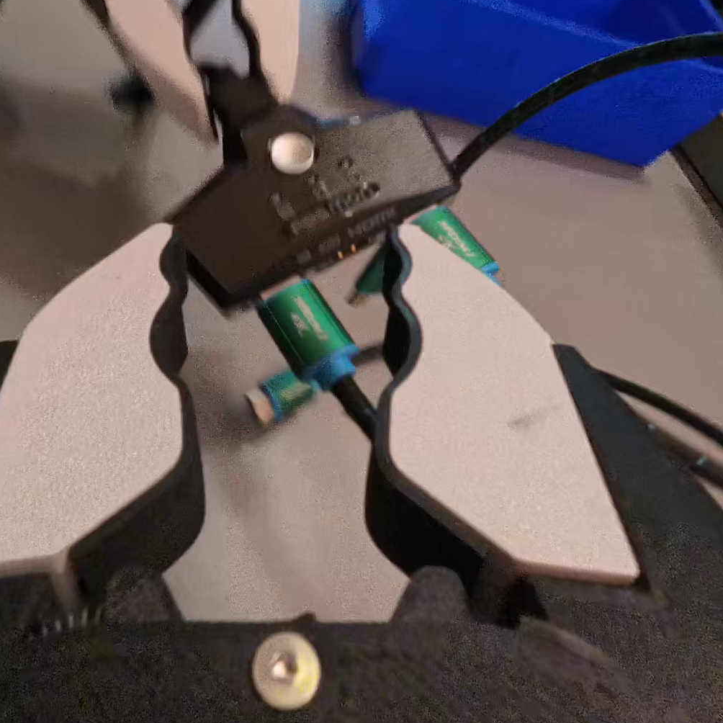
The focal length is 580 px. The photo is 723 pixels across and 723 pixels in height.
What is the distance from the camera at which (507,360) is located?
94 mm

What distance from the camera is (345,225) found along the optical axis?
0.175 m

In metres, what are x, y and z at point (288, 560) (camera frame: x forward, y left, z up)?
(0.265, 0.035, -0.082)

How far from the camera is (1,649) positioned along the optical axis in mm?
56

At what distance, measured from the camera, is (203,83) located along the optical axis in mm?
192

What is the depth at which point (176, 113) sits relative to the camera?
0.200 m

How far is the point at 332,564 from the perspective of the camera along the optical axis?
0.272 metres

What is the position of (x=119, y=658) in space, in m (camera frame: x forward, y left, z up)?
(0.053, 0.022, -0.025)

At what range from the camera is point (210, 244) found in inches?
6.60

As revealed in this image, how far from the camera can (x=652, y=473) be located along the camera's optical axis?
80 millimetres

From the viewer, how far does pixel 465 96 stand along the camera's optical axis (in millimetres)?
434
